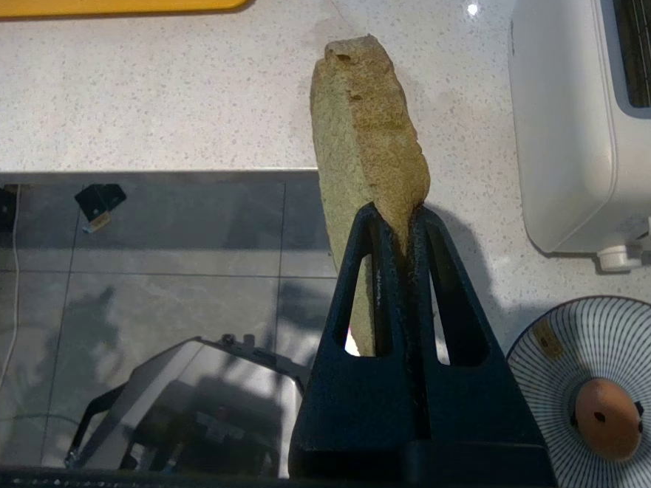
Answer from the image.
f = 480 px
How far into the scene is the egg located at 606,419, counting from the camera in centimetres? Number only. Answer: 33.3
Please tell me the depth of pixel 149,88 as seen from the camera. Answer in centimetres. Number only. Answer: 49.0
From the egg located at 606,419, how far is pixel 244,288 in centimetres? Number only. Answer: 104.5
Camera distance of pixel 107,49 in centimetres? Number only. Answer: 50.5
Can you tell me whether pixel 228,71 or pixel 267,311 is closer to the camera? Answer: pixel 228,71
